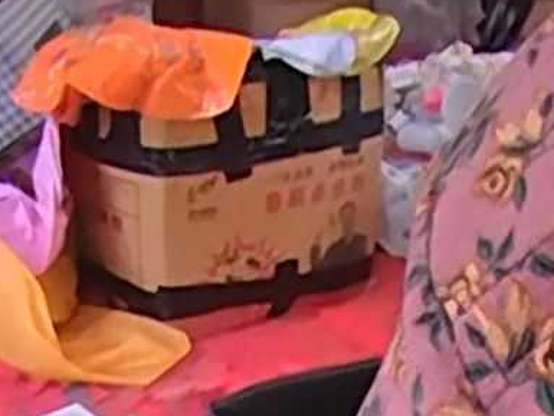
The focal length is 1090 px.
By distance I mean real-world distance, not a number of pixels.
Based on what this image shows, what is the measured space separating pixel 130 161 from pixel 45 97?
0.490 ft

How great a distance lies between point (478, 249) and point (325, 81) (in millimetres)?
1450

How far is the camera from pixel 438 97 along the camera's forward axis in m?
2.66

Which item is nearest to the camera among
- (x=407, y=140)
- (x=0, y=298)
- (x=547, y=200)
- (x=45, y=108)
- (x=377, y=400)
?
(x=547, y=200)

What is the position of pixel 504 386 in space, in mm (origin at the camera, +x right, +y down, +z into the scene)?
(40, 32, 195)

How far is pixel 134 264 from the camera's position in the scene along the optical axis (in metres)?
1.56

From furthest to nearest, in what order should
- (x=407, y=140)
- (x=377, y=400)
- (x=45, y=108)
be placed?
1. (x=407, y=140)
2. (x=45, y=108)
3. (x=377, y=400)

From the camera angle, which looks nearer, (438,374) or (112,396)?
(438,374)

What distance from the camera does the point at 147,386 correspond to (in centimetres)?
143.6

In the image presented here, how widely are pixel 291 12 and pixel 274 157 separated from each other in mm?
1418

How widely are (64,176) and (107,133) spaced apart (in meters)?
0.10

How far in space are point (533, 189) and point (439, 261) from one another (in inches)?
0.91

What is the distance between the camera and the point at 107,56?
148.2cm

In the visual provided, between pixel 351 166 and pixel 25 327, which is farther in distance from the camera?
pixel 351 166

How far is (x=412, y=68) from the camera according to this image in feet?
9.23

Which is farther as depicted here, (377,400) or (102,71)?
(102,71)

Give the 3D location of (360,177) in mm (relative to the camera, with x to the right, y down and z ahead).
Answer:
(130, -47, 1716)

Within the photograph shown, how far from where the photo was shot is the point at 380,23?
174.7 cm

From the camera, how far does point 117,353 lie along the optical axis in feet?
4.69

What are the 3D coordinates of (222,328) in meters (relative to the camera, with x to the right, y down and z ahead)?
(-0.080, 0.176, 1.578)

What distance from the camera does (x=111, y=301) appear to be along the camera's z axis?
1.62m

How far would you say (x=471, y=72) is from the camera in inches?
109.97

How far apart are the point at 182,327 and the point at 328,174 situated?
0.33m
